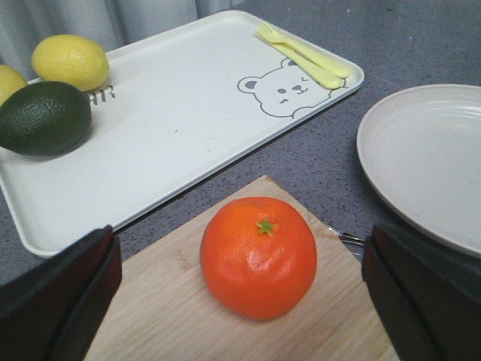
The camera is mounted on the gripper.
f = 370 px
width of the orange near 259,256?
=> 0.069 m
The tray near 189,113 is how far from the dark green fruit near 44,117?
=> 0.138 m
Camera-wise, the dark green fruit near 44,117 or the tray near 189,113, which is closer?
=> the dark green fruit
